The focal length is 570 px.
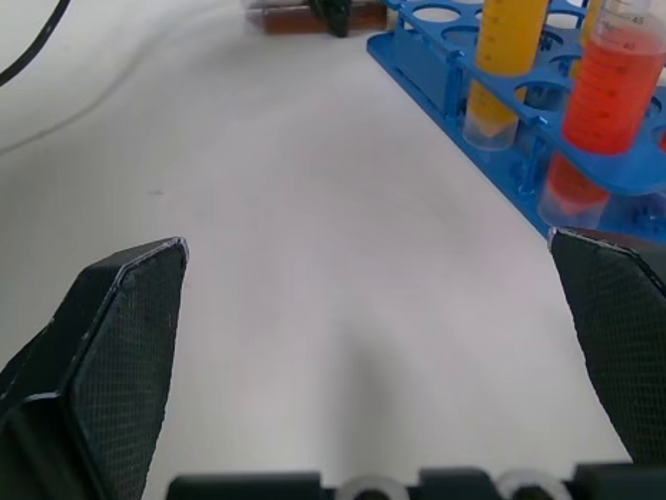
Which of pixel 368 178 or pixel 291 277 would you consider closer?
pixel 291 277

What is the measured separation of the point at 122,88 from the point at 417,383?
256 mm

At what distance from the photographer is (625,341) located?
7.9 cm

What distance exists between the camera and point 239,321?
0.672ft

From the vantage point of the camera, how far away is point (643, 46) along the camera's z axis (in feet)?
0.63

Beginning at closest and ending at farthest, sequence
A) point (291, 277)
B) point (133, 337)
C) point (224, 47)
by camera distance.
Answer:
point (133, 337)
point (291, 277)
point (224, 47)

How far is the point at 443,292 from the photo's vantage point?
0.22 metres

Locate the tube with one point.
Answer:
(302,15)

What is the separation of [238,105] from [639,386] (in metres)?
0.28

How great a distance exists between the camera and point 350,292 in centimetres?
21.7

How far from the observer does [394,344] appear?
199mm

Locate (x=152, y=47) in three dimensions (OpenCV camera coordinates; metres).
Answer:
(-0.121, -0.136, 0.376)

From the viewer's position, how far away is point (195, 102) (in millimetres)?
326

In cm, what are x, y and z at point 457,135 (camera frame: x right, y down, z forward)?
(6.5, -6.0, 29.5)

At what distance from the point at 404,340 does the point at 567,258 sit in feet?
0.36

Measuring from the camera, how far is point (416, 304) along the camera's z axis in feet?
0.70

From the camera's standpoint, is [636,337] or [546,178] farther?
[546,178]

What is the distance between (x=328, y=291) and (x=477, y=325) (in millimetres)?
56
